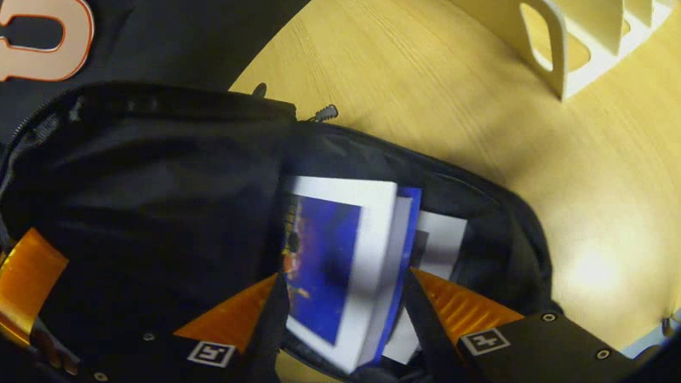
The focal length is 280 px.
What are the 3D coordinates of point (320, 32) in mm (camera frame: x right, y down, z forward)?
(-33, -314, 403)

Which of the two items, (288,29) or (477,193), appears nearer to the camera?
(477,193)

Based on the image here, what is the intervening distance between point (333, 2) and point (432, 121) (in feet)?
1.147

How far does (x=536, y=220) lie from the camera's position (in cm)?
18.0

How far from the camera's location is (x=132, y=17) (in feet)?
0.939

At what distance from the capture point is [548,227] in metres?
0.179

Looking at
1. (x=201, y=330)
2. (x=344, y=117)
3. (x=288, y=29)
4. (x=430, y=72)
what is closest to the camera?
(x=201, y=330)

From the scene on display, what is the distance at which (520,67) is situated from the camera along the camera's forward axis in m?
0.195

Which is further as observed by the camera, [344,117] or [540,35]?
[344,117]

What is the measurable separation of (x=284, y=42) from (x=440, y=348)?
0.593 metres

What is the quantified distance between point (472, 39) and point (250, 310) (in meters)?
0.328

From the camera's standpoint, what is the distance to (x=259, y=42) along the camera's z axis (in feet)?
1.684

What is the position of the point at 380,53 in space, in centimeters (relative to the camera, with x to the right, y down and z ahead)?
(5.4, -20.4, 31.3)

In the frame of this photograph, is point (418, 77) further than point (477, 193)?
Yes

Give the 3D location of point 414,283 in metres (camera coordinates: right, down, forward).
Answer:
(0.038, 0.055, 0.131)

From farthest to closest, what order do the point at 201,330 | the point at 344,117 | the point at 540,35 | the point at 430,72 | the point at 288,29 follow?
the point at 288,29 → the point at 344,117 → the point at 430,72 → the point at 540,35 → the point at 201,330

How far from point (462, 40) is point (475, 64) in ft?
0.133

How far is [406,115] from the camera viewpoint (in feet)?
0.932

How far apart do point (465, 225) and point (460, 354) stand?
14.1cm

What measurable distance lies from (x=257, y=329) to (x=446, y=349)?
0.067m

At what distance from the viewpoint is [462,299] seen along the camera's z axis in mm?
103

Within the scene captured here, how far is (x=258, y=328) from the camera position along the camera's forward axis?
0.286 ft

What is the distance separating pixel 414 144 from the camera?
275 mm
